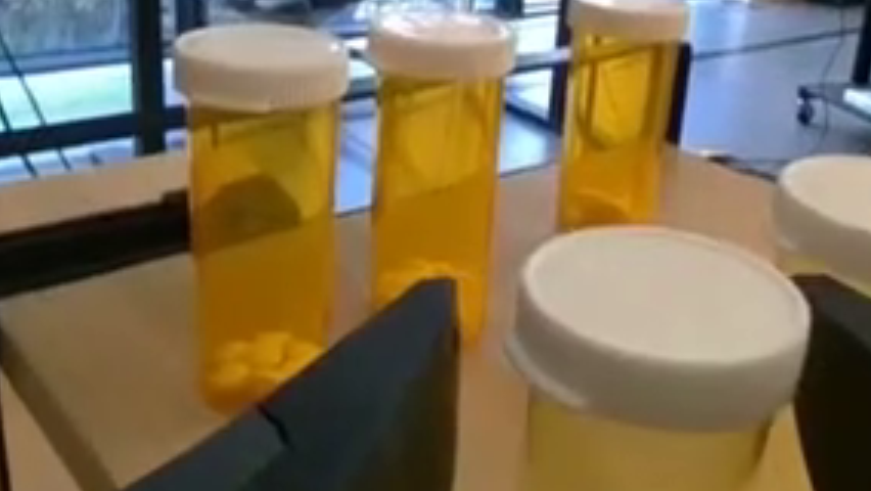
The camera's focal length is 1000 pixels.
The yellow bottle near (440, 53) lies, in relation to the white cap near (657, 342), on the left side of it in the image.
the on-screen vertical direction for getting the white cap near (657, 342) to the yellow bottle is up
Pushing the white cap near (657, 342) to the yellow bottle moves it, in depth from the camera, farther
